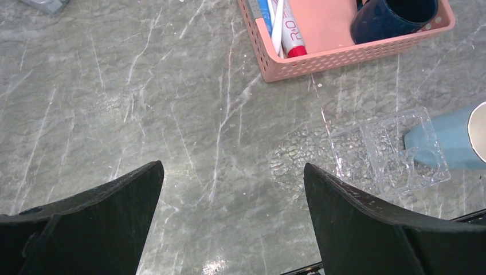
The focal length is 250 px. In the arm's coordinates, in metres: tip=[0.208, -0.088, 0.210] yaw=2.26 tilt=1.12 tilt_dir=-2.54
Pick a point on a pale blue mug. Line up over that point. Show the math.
Pale blue mug: at (459, 125)
Where the gripper would land: (212, 182)
Gap right in the picture ≈ 0.289 m
Gap up in the picture ≈ 0.066 m
Picture right, in the arm's axes = (cos(yaw), sin(yaw)) = (cos(2.26), sin(2.26)) = (-0.636, 0.772)
Picture up, in the arm's axes = (-sin(yaw), cos(yaw)) = (-0.772, -0.636)
Move = gap right × picture right + gap up × picture up = 0.289 × (-0.636, 0.772) + 0.066 × (-0.772, -0.636) = (-0.235, 0.181) m
Target = tip + move = (0.208, -0.088) + (-0.235, 0.181) = (-0.027, 0.093) m
Distance to move = √((-0.235)² + 0.181²) = 0.297 m
Lined up to begin with (within 0.02 m)? 0.297 ≥ 0.02, so no
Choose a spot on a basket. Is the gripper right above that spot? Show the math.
Basket: at (333, 51)
Where the gripper would land: (212, 182)
Gap right in the picture ≈ 0.143 m
Gap up in the picture ≈ 0.164 m
Picture right, in the arm's axes = (cos(yaw), sin(yaw)) = (cos(2.26), sin(2.26)) = (-0.636, 0.772)
Picture up, in the arm's axes = (-sin(yaw), cos(yaw)) = (-0.772, -0.636)
Move = gap right × picture right + gap up × picture up = 0.143 × (-0.636, 0.772) + 0.164 × (-0.772, -0.636) = (-0.218, 0.006) m
Target = tip + move = (0.208, -0.088) + (-0.218, 0.006) = (-0.010, -0.082) m
Distance to move = √((-0.218)² + 0.006²) = 0.218 m
Lined up (within 0.02 m)? 0.218 ≥ 0.02, so no
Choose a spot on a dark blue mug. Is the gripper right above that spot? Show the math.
Dark blue mug: at (388, 18)
Where the gripper would land: (212, 182)
Gap right in the picture ≈ 0.233 m
Gap up in the picture ≈ 0.226 m
Picture right, in the arm's axes = (cos(yaw), sin(yaw)) = (cos(2.26), sin(2.26)) = (-0.636, 0.772)
Picture up, in the arm's axes = (-sin(yaw), cos(yaw)) = (-0.772, -0.636)
Move = gap right × picture right + gap up × picture up = 0.233 × (-0.636, 0.772) + 0.226 × (-0.772, -0.636) = (-0.323, 0.036) m
Target = tip + move = (0.208, -0.088) + (-0.323, 0.036) = (-0.115, -0.052) m
Distance to move = √((-0.323)² + 0.036²) = 0.325 m
Lined up (within 0.02 m)? 0.325 ≥ 0.02, so no
